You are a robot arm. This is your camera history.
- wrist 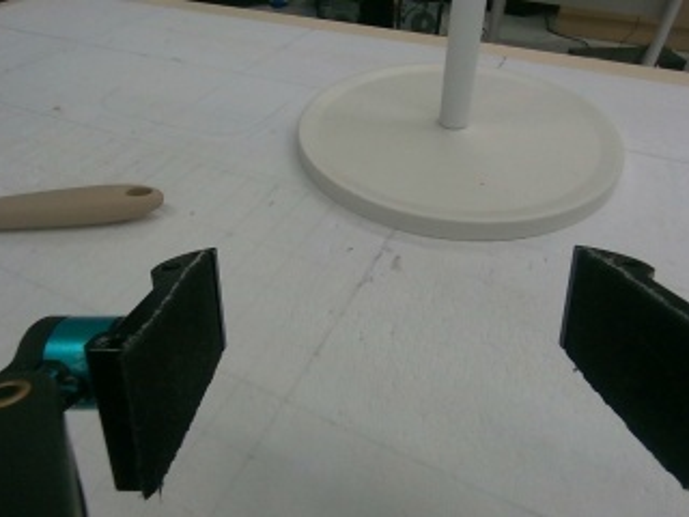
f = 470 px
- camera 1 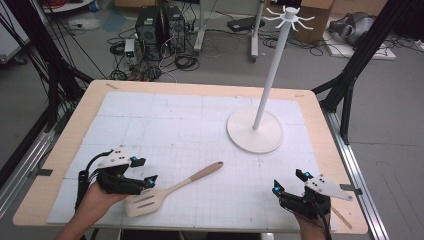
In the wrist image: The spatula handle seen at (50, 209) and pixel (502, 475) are 246 mm apart.
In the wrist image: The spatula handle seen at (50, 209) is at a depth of 245 mm.
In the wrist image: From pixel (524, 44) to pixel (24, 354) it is 2572 mm.
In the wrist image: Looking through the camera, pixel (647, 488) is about 152 mm away.
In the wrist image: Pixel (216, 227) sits 252 mm from the camera.
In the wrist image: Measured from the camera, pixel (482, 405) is 175 mm away.
